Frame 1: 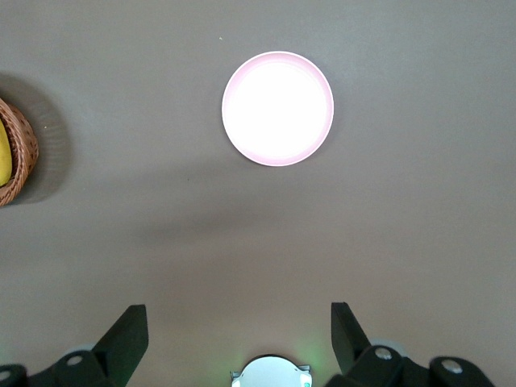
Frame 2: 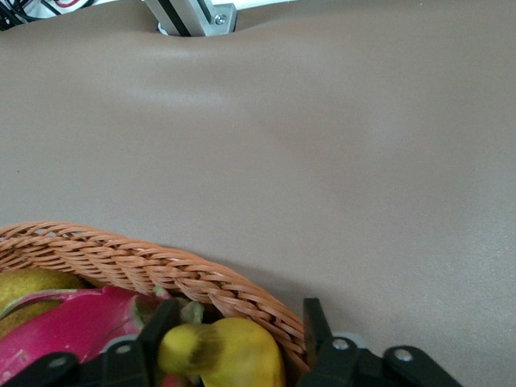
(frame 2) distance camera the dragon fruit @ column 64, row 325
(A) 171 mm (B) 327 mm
A

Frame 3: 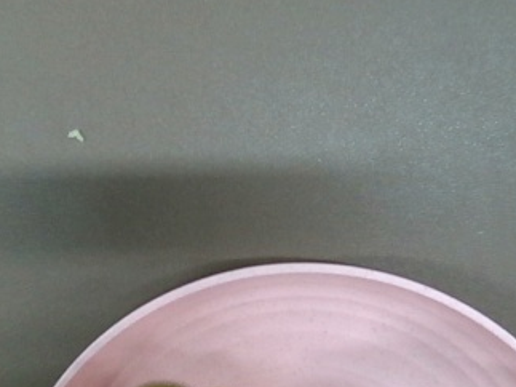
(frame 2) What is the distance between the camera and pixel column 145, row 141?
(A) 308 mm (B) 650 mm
A

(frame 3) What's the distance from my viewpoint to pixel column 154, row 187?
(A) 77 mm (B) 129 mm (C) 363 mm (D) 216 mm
D

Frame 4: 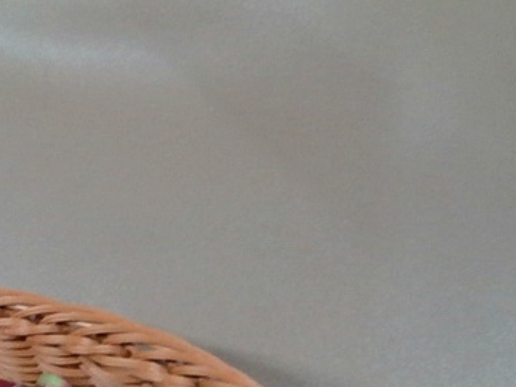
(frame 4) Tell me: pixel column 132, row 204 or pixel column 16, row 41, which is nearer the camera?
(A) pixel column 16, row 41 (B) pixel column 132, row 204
B

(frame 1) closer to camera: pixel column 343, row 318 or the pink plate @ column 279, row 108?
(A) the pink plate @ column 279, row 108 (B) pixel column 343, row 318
B

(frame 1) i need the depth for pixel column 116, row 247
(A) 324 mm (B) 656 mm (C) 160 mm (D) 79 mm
B

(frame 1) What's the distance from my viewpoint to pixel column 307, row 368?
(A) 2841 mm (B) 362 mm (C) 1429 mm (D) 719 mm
D

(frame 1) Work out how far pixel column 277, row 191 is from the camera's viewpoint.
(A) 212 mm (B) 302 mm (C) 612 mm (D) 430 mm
C

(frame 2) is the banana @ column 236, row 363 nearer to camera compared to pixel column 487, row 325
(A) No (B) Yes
B

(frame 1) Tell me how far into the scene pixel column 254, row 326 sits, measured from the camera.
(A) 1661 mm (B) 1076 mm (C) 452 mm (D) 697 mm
D

